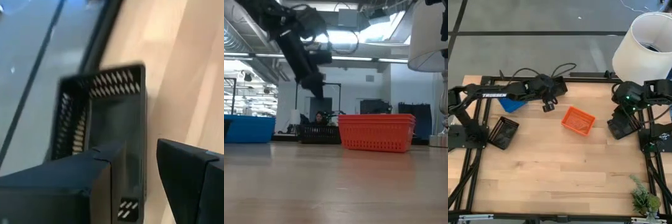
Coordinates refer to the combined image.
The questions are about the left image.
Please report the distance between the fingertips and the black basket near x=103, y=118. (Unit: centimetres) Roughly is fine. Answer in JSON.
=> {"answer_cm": 17}
